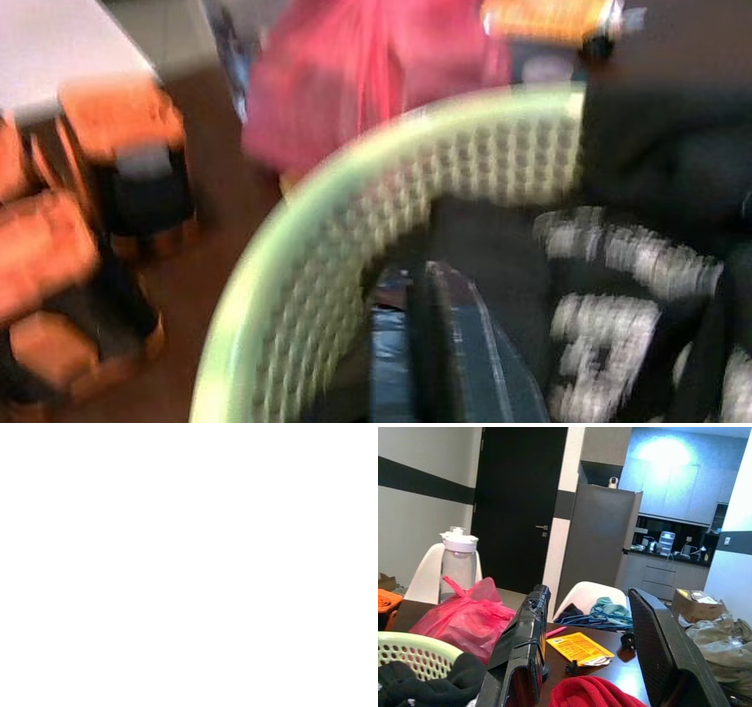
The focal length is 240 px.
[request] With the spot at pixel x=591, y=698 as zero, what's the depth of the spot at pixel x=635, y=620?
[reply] Depth difference is -15.2 cm.
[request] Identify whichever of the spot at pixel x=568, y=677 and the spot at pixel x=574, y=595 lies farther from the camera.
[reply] That's the spot at pixel x=574, y=595.
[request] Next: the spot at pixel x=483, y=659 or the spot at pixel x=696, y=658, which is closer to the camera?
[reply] Looks like the spot at pixel x=696, y=658.
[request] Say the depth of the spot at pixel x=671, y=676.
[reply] About 6.6 cm from the camera.
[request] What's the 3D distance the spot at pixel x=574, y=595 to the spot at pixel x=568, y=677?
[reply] About 60.2 cm apart.
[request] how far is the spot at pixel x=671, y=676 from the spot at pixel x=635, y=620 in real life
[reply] 3.1 cm
